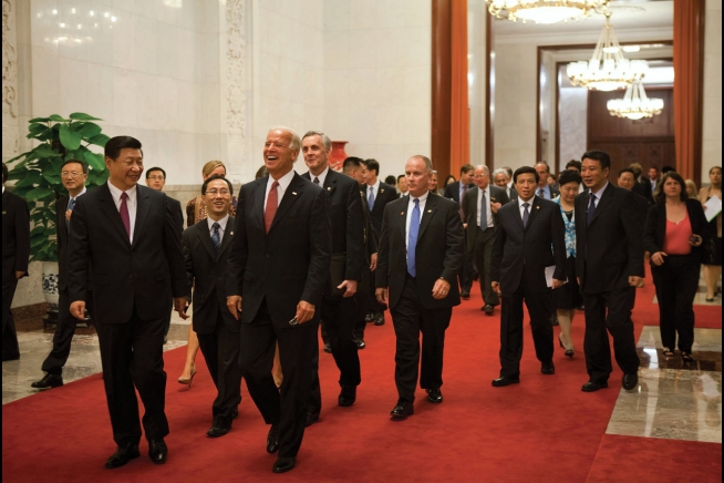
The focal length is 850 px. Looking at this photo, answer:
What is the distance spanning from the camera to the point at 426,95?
50.6ft

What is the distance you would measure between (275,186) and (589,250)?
8.61ft

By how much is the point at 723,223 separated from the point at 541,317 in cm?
270

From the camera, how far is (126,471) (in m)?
4.27

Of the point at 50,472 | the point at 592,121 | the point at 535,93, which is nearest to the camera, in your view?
the point at 50,472

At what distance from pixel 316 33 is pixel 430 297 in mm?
10905

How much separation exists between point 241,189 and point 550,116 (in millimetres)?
23009

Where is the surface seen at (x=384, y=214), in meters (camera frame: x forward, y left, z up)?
(5.75, -0.15, 0.18)

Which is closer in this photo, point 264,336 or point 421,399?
point 264,336

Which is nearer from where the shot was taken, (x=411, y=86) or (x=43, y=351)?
(x=43, y=351)

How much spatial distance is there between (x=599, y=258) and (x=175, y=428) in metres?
3.04

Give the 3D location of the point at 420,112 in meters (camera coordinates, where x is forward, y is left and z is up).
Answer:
(15.52, -1.07, 2.37)

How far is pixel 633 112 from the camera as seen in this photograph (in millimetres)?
24953

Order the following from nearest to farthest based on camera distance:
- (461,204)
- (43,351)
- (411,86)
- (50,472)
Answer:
1. (50,472)
2. (43,351)
3. (461,204)
4. (411,86)

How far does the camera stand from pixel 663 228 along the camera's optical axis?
7051 millimetres

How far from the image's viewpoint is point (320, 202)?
4.30 m

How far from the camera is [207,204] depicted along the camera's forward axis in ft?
16.8

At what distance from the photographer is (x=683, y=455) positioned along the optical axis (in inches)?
179

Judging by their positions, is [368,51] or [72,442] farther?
[368,51]

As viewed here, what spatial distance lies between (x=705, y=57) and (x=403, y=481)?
14.3m

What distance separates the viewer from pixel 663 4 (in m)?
20.2

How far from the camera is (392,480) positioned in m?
4.17

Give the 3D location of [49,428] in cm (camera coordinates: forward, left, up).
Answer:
(509, 188, -112)
